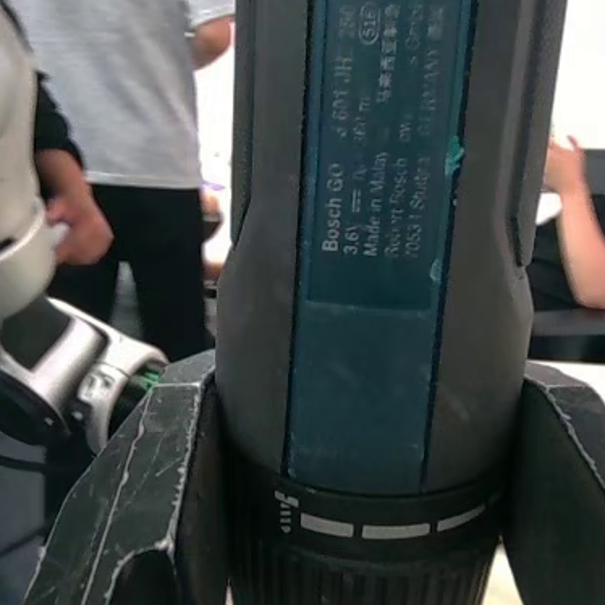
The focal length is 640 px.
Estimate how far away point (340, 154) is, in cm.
6.3
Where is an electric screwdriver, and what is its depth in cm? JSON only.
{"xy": [401, 34], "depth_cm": 6.0}
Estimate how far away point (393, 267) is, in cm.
6.5
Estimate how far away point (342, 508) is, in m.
0.073
